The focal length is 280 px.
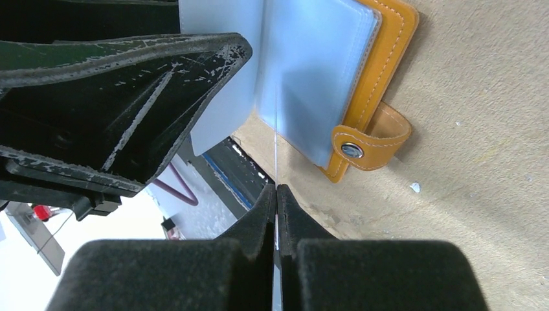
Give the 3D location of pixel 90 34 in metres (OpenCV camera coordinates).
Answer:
(-0.081, -0.054, 0.118)

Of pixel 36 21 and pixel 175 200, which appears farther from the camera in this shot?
pixel 175 200

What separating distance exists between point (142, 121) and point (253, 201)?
185mm

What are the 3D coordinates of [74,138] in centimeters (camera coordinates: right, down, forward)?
(-7.9, -0.8, 10.6)

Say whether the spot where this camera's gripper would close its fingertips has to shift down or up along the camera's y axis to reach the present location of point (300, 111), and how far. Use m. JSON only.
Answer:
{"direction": "up", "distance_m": 0.043}

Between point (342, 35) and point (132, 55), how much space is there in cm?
8.1

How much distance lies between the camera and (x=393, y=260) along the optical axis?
32 mm

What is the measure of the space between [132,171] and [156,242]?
10.5 cm

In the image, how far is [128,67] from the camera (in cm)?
9.9

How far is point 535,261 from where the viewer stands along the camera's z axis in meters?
0.113

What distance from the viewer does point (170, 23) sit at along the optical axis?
130mm

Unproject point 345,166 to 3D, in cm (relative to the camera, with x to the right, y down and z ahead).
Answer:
(3.7, 0.4, 15.9)

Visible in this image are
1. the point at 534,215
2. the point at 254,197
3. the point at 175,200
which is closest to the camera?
the point at 534,215

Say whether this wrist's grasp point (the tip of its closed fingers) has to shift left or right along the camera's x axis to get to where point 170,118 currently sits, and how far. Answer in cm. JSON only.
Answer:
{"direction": "left", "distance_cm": 4.7}

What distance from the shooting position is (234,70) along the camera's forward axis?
5.02 inches

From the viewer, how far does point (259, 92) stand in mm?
183

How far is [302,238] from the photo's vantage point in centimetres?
7.8

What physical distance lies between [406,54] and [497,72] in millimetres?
32

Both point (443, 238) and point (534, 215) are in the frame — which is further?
point (443, 238)

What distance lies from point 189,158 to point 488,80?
0.339m

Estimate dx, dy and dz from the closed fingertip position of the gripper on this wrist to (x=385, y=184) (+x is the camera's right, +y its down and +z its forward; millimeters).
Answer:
(59, -2, 4)

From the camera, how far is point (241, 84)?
0.169 m

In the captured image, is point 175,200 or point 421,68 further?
point 175,200

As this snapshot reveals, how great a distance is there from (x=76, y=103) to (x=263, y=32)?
0.096m

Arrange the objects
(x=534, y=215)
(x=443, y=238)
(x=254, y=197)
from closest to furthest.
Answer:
(x=534, y=215)
(x=443, y=238)
(x=254, y=197)

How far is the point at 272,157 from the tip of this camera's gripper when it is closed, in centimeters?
8.2

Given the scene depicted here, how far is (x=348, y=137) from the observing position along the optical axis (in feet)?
0.373
